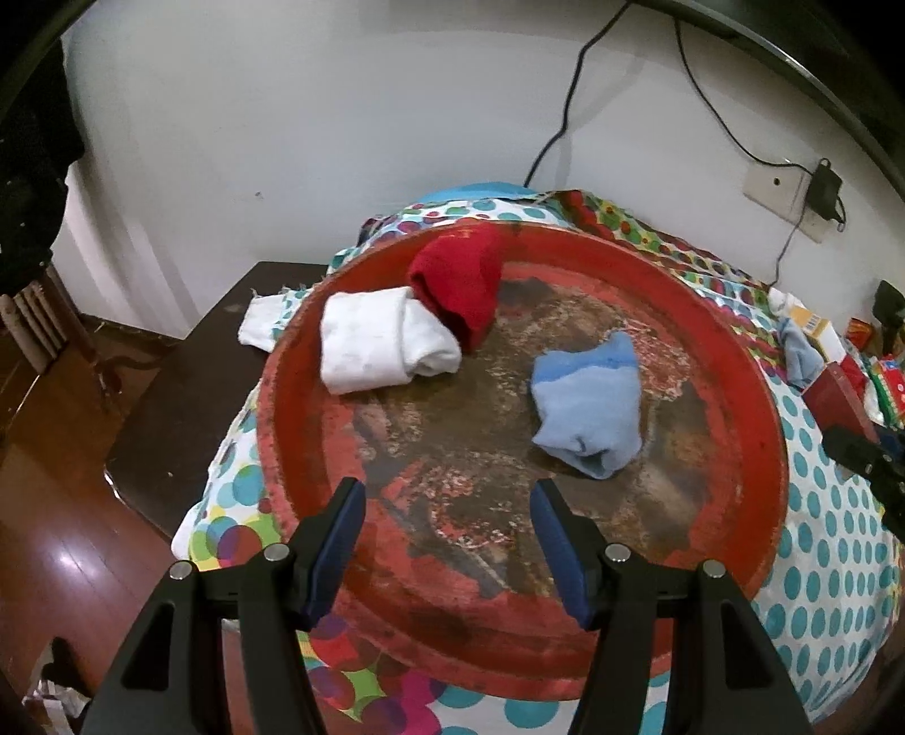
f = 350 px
How broad is the white sock roll at <379, 345>, in centimetres?
Somewhere near 7.0 cm.
Which is nearer to the camera, would you say: the red sock roll at <461, 282> or the white sock roll at <379, 345>?
Going with the white sock roll.
which one is more distant the light blue sock roll at <591, 407> or the dark side table at <187, 385>
The dark side table is farther.
If you measured straight from the light blue sock roll at <591, 407> to the red sock roll at <461, 282> with a ruler, what would you get, in centimetres?
Straight line: 10.6 cm.
